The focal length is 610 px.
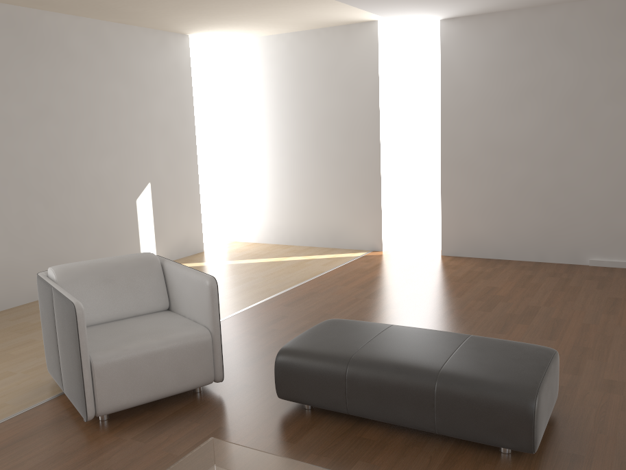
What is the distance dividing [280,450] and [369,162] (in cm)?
470

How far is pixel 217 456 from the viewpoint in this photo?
84.5 inches

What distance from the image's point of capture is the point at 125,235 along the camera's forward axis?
6419 mm

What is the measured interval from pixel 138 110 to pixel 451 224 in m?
3.60

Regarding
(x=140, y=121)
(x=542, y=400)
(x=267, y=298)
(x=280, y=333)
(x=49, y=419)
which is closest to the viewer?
(x=542, y=400)

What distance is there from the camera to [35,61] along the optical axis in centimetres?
539

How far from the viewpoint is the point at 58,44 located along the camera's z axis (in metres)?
5.59

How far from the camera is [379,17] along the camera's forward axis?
6536 mm

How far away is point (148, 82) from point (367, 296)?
3.42 metres

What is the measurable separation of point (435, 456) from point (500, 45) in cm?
468

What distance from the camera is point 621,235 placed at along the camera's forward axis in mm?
5864

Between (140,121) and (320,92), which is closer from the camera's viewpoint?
(140,121)

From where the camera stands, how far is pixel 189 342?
3.23m

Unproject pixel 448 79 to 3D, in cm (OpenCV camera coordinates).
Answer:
(142, -164, 642)

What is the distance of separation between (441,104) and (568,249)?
6.48 ft

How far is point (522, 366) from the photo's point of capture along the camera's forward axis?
273 cm

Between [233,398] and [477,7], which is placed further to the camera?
[477,7]

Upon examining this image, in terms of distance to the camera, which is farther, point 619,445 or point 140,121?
point 140,121

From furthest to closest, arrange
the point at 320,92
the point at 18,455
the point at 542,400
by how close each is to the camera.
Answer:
the point at 320,92
the point at 18,455
the point at 542,400

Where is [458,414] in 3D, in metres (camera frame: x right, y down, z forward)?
(0.63, 0.77, 2.64)

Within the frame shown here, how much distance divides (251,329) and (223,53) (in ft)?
14.8

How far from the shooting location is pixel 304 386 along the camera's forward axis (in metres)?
3.02

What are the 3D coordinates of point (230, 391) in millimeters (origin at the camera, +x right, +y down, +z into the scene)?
(-466, 878, 3409)
